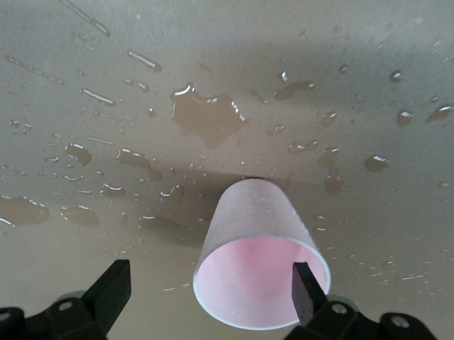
Question: Tell the distance of the fingers tips to the pale-pink round tumbler located at (x=257, y=235).
Answer: My estimate: 4.7 cm.

